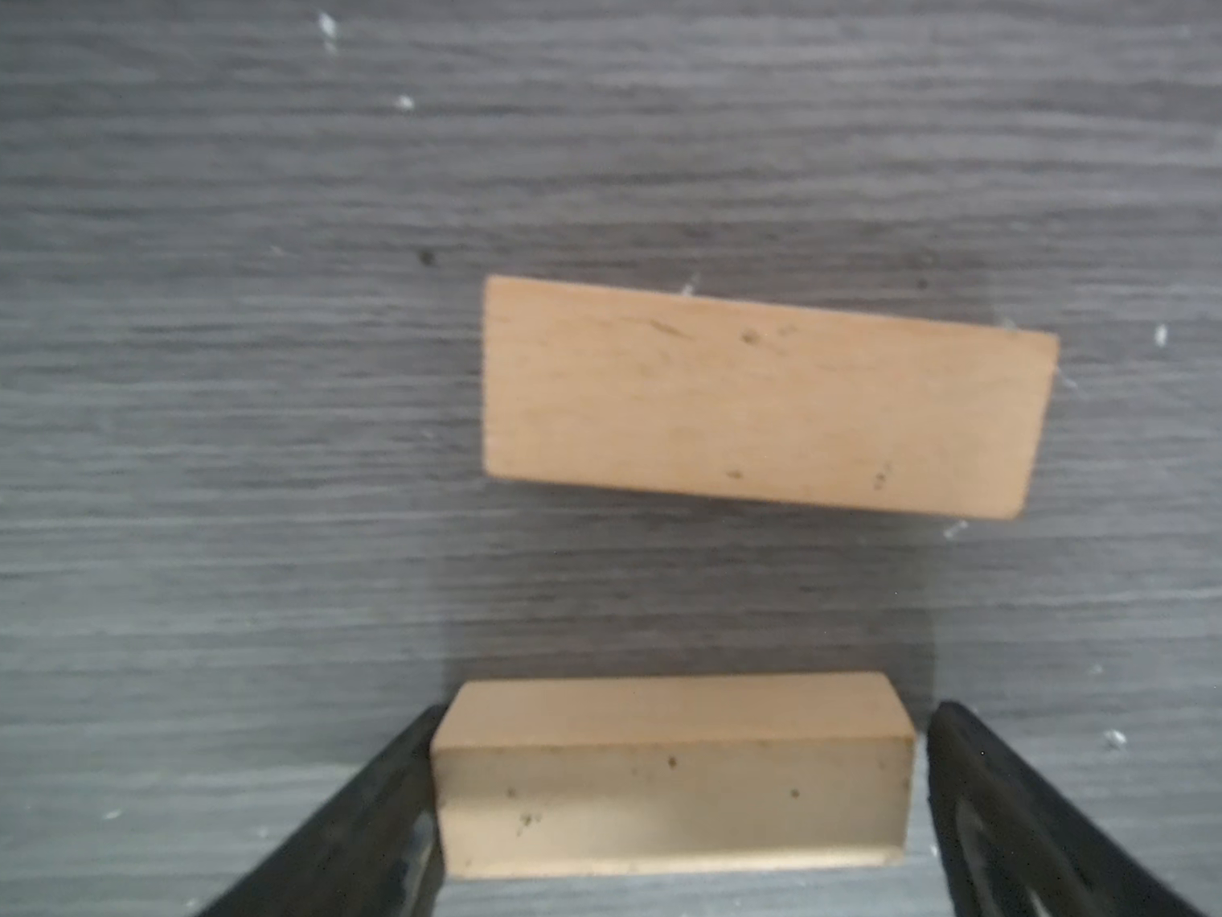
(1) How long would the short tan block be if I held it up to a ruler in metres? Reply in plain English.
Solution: A ruler laid along the short tan block would read about 0.072 m.
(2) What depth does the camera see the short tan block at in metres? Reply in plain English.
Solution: The camera depth at the short tan block is 0.080 m.
